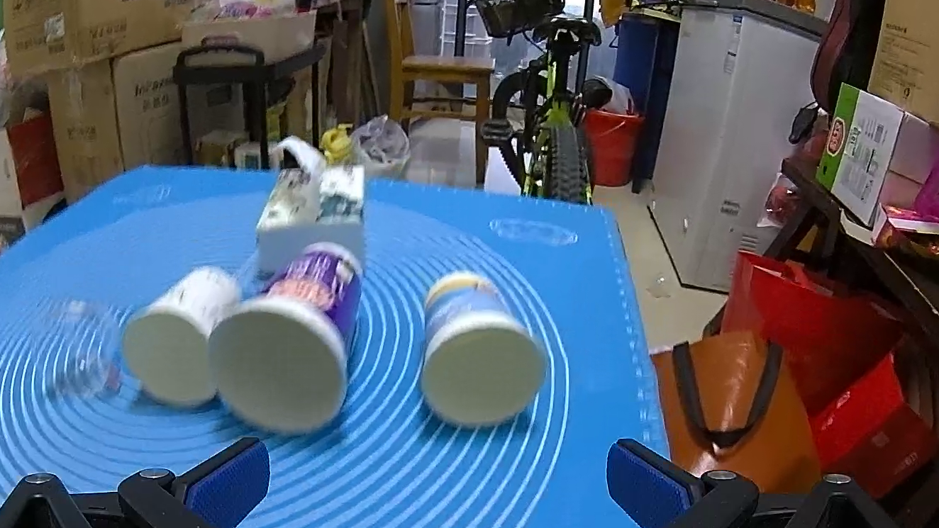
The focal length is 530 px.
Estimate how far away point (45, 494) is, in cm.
6.9
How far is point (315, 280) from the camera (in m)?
0.302
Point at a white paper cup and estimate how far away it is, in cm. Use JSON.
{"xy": [484, 368], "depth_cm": 28.3}
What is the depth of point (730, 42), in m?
1.037
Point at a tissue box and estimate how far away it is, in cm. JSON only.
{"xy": [303, 212], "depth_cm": 41.3}
